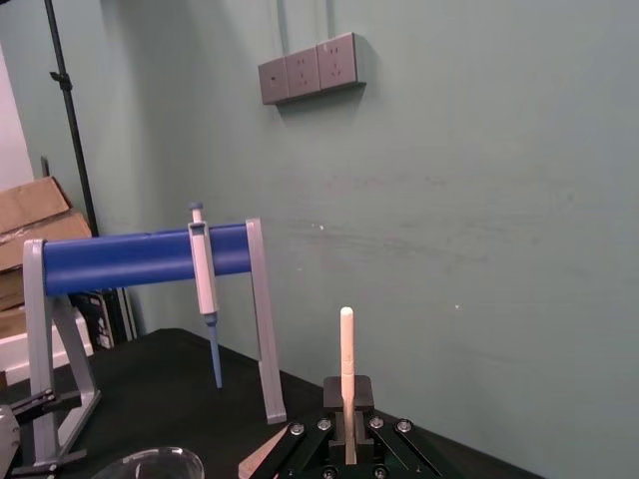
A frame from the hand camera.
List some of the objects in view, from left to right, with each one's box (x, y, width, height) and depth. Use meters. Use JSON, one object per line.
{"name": "cardboard box", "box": [0, 177, 71, 56], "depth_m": 1.576}
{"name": "cardboard box", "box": [0, 267, 24, 44], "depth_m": 1.510}
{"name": "cardboard box", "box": [0, 306, 26, 33], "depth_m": 1.481}
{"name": "cardboard box", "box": [0, 212, 91, 59], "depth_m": 1.632}
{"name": "wall power socket", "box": [259, 33, 106, 72], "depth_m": 0.753}

